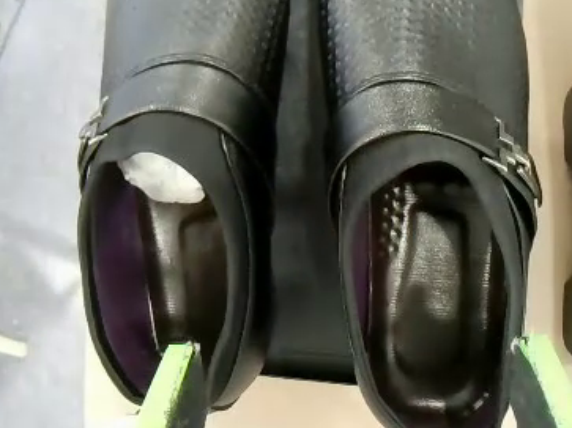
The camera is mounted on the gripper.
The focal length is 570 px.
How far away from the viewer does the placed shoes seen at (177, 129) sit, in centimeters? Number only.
18.8
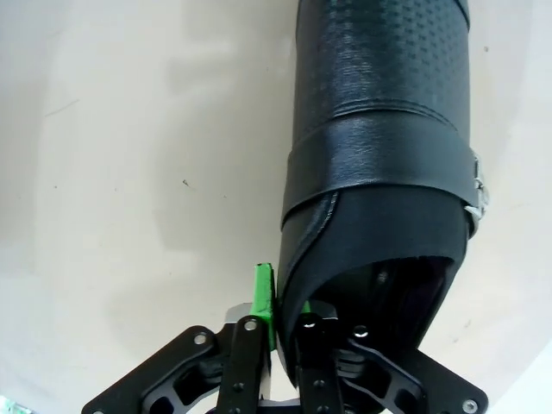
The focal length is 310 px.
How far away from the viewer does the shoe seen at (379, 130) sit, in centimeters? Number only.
8.4
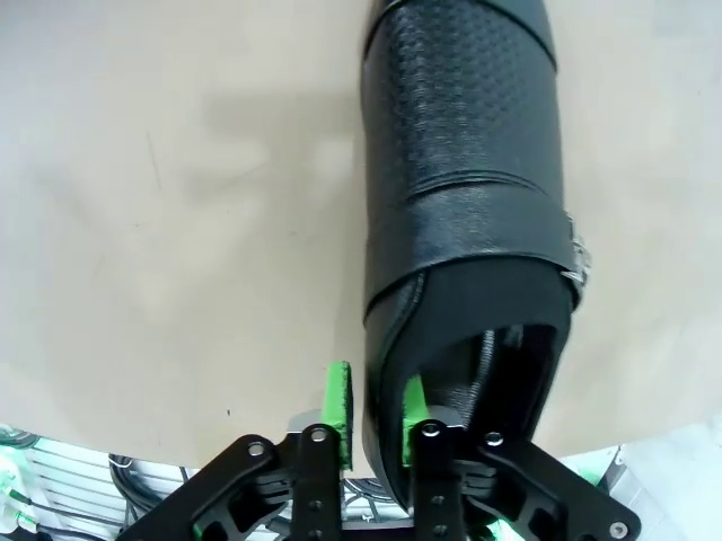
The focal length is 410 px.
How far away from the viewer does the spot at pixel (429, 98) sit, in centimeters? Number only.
11.4
